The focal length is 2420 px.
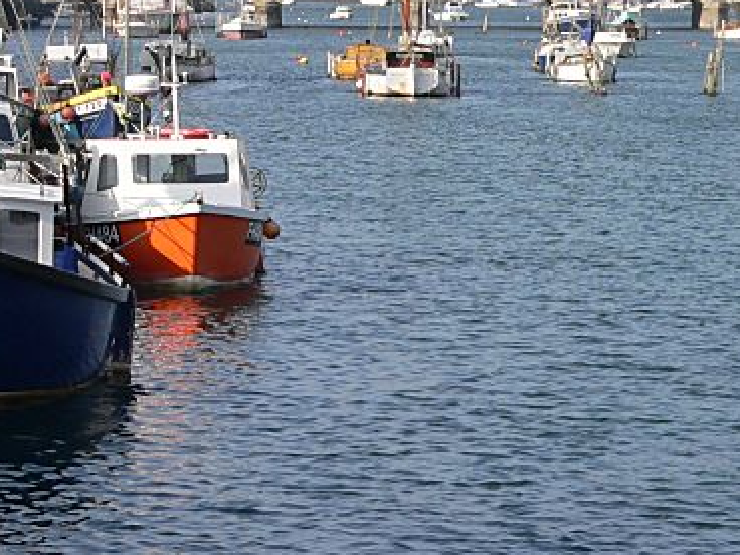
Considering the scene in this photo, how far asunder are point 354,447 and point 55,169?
47.0ft

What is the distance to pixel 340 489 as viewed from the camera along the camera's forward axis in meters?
30.7

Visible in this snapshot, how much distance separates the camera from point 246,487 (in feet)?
101

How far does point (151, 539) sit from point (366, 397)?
29.0 feet

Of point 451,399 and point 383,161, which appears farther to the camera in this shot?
point 383,161

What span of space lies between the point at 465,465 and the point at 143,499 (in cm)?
445

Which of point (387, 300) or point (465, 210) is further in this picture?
point (465, 210)

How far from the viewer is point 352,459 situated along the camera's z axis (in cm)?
3239

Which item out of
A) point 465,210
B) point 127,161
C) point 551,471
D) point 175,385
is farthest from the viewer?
point 465,210

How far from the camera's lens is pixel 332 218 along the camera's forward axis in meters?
61.7

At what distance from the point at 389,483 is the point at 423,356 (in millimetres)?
9471

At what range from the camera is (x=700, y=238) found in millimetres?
58537

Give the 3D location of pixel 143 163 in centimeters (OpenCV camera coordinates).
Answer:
(-423, -213, 4536)

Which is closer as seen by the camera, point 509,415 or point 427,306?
point 509,415

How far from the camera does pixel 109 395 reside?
36.1m

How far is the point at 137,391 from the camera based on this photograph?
36.8 m

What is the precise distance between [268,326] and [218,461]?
1092cm

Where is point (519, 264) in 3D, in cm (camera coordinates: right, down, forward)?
(329, -28, 5318)

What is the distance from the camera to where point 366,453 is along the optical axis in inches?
1289

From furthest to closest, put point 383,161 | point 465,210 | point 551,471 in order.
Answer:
point 383,161
point 465,210
point 551,471

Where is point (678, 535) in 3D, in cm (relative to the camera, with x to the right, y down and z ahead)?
(363, 303, 2852)

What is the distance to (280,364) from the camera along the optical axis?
3942cm

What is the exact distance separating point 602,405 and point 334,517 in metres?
8.20
